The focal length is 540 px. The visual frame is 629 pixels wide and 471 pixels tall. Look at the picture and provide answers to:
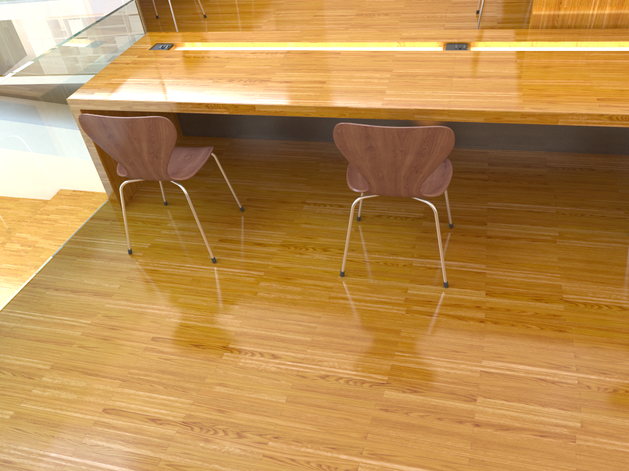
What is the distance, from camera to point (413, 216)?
96.3 inches

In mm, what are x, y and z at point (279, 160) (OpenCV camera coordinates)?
(-186, -403, 2915)

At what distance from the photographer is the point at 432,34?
2.47 metres

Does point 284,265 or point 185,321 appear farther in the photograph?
point 284,265

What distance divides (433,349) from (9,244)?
5.72 ft

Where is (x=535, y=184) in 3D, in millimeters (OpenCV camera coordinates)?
(1032, -239, 2540)

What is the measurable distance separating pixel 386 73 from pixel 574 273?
3.54 ft

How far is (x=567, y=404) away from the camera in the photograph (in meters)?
1.68

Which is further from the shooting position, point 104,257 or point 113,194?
point 113,194

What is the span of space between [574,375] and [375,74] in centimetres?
133

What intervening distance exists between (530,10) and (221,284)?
95.9 inches

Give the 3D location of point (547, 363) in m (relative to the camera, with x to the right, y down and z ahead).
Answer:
(0.77, 0.42, 1.80)

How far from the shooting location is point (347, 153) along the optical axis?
183 centimetres

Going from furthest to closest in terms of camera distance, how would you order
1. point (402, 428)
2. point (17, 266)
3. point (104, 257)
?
point (104, 257) > point (17, 266) > point (402, 428)

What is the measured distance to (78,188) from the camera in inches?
101

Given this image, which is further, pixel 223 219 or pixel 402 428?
pixel 223 219

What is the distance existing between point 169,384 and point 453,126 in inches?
72.4

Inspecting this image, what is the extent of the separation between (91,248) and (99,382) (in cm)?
79

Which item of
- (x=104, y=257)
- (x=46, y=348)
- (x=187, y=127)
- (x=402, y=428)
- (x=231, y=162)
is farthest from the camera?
(x=187, y=127)

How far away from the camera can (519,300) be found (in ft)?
6.62

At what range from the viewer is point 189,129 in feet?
10.5

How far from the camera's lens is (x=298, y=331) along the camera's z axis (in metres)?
2.01

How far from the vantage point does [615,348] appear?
5.97ft
